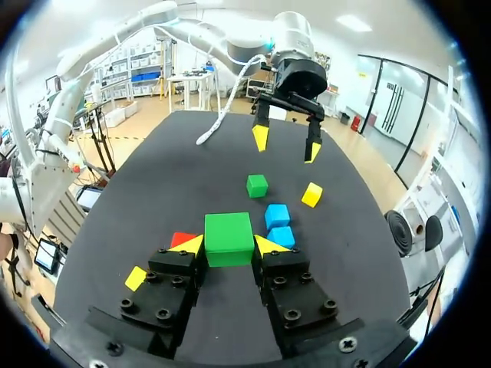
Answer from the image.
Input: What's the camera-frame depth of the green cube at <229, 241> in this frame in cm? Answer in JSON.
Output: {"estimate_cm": 9.3}
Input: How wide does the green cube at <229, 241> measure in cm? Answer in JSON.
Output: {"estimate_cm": 3.0}
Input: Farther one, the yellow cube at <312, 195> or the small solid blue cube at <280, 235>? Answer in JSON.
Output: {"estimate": "yellow cube"}
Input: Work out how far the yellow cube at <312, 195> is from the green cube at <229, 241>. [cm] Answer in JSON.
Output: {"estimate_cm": 24.7}
